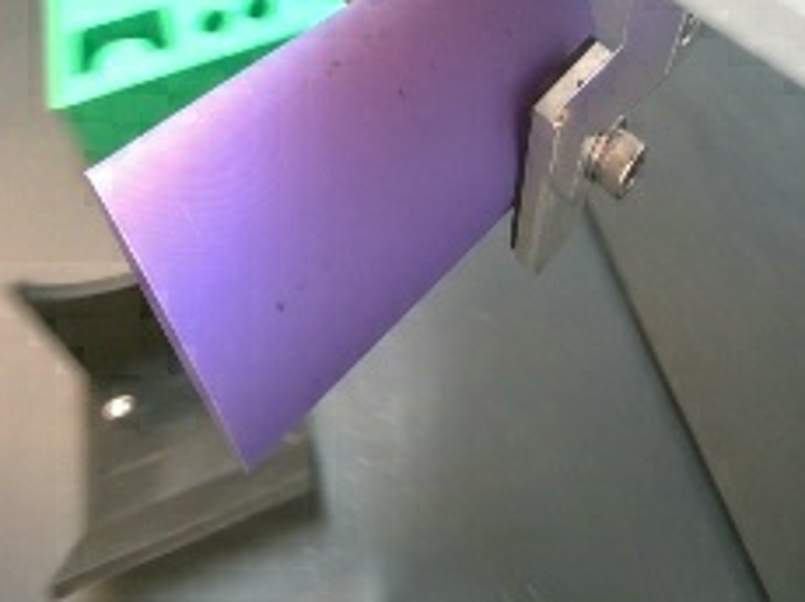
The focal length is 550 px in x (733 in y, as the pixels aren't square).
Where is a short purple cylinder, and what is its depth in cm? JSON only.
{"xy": [281, 222], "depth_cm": 9.3}
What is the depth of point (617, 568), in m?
0.283
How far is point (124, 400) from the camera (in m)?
0.300
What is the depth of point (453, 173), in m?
0.111
